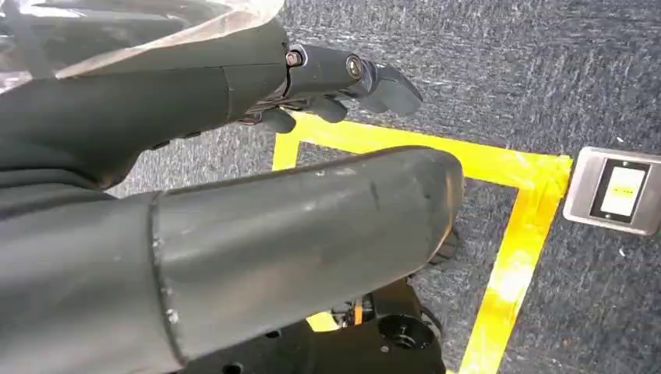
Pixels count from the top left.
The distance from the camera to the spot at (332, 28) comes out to 66.9cm.
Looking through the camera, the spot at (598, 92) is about 51.2cm away.
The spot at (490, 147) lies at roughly 58.6cm from the camera.
